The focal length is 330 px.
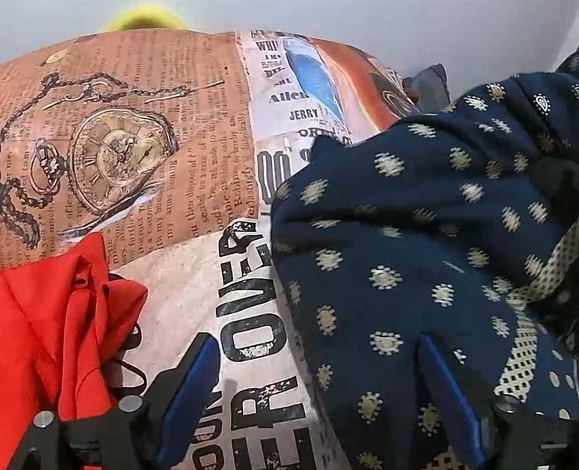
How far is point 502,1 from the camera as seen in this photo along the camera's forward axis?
97.6cm

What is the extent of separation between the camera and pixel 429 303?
0.118 meters

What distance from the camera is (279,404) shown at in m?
0.154

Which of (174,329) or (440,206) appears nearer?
(440,206)

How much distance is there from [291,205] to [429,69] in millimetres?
1315

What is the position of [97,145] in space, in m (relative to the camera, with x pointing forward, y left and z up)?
(0.295, 0.202, 0.095)

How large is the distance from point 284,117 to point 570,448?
1.098 ft

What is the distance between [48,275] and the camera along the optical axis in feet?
0.666

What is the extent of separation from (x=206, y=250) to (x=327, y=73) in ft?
0.933

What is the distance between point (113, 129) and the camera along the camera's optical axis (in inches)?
12.10

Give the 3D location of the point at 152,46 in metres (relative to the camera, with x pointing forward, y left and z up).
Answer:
(0.383, 0.198, 0.267)

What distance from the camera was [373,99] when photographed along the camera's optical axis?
0.419m

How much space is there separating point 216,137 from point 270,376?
0.788 ft

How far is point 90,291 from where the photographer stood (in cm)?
20.9

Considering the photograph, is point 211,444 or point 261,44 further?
point 261,44

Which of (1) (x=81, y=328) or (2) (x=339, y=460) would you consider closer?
(2) (x=339, y=460)

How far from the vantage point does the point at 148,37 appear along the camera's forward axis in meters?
0.387
